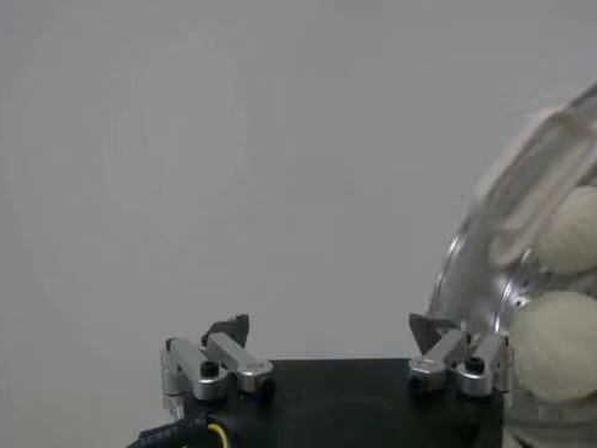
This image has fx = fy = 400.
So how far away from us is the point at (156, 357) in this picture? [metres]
Maybe 0.631 metres.

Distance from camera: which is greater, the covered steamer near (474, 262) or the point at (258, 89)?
The point at (258, 89) sits farther back.

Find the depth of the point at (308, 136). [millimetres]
About 557 millimetres.

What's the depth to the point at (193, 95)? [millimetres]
Depth: 555 millimetres.

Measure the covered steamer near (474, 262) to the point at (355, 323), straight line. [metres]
My estimate is 0.266 metres.

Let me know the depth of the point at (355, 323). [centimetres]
The camera is 60.1 centimetres from the point at (355, 323).

